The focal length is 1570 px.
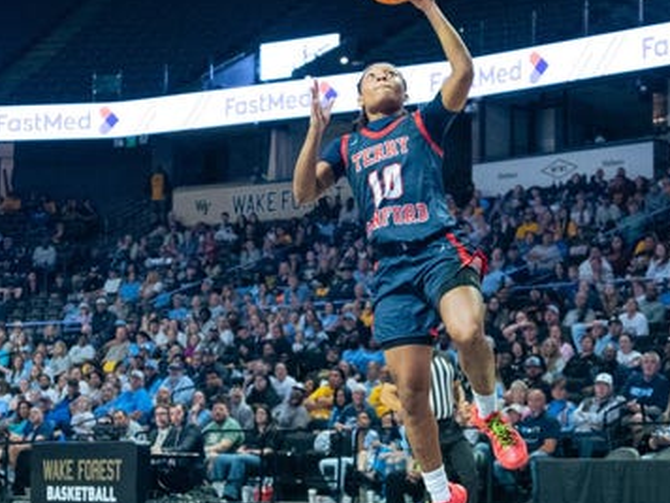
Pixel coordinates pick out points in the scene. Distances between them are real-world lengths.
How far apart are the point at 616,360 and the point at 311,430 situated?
339 centimetres

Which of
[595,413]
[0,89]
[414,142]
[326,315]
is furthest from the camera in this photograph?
[0,89]

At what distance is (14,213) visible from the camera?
36815 mm

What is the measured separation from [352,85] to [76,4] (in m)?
13.3

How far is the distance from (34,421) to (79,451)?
3770mm

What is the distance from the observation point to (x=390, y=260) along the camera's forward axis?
25.3ft

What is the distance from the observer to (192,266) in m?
29.0

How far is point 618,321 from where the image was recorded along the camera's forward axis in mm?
18298

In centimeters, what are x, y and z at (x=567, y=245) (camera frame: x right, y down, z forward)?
(336, -8, 2257)

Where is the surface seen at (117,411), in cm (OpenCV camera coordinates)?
(-281, 207, 2040)

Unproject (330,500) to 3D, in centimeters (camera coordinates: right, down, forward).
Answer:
(-5, 257, 1625)

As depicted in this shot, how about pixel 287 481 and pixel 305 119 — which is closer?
pixel 287 481

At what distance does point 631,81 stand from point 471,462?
60.6 feet

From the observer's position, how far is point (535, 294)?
2019 centimetres

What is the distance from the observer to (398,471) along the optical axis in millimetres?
14471

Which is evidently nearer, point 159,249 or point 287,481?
point 287,481

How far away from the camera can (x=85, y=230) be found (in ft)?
114

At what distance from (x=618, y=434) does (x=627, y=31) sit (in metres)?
12.3

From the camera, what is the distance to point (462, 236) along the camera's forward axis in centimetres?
783

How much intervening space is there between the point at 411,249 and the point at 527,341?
1053 centimetres

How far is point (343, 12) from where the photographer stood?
113 feet

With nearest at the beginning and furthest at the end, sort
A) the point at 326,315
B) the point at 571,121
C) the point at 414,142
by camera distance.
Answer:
the point at 414,142 < the point at 326,315 < the point at 571,121

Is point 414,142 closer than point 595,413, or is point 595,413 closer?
point 414,142
